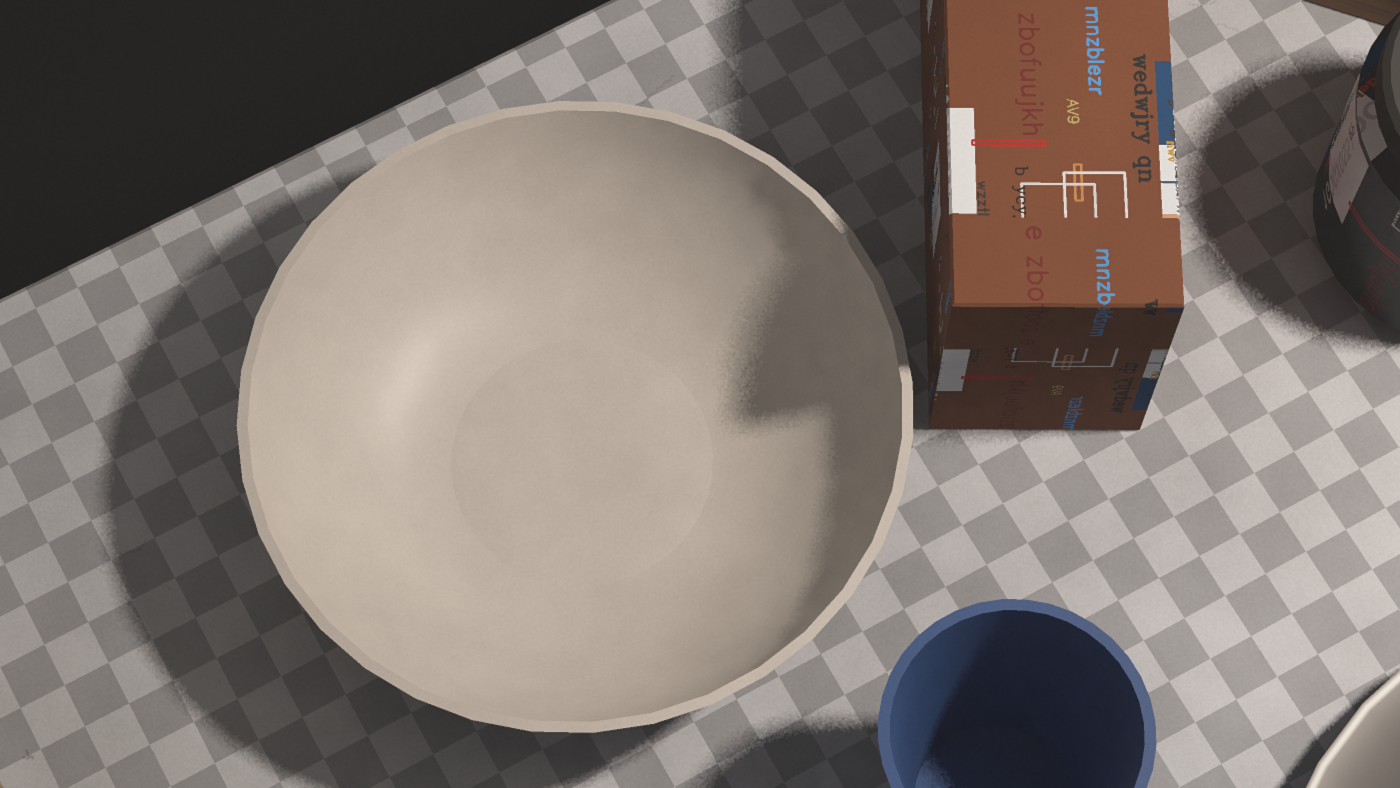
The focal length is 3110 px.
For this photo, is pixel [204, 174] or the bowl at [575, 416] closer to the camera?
The bowl at [575, 416].

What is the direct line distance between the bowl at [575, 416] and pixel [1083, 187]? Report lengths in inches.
Approximately 6.7 inches.

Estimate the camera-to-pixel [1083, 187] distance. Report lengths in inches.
Approximately 32.9 inches.

